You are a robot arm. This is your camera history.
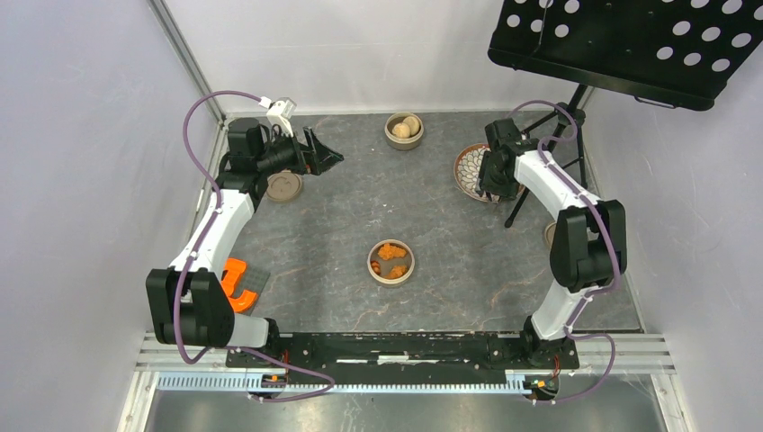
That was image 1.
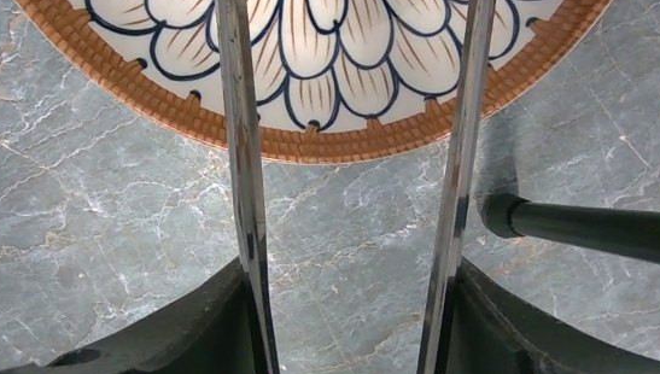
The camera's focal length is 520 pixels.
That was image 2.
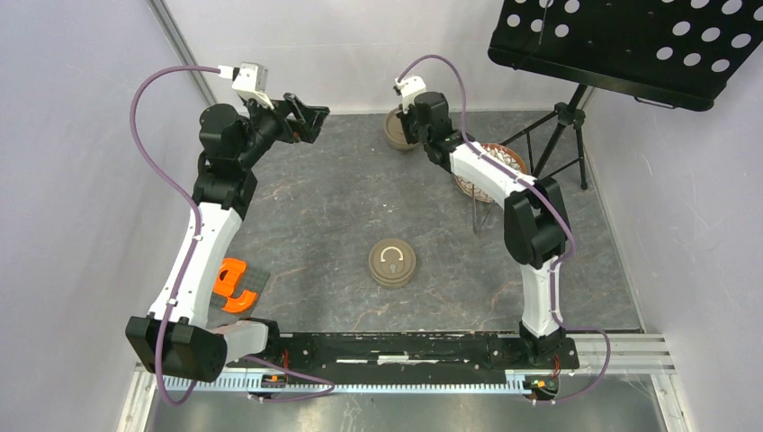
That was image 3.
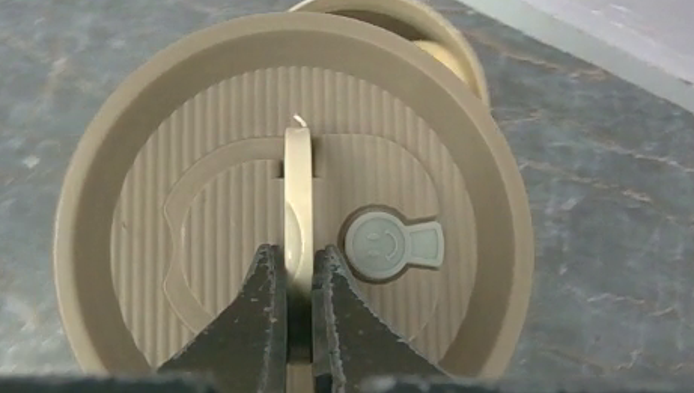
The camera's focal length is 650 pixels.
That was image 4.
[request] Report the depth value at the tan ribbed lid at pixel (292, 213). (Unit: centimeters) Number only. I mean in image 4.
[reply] 12.9
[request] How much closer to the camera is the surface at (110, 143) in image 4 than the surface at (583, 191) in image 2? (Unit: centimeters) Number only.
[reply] 7.1
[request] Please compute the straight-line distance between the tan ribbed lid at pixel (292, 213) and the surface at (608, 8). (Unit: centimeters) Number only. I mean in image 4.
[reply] 31.2
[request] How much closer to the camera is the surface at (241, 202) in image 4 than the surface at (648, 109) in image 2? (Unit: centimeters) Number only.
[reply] 4.9
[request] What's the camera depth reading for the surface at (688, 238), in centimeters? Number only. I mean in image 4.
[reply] 35.8
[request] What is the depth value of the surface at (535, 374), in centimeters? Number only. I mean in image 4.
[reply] 32.5
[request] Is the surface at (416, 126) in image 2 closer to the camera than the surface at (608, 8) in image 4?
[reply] Yep
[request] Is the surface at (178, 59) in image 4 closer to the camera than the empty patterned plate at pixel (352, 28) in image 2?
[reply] Yep
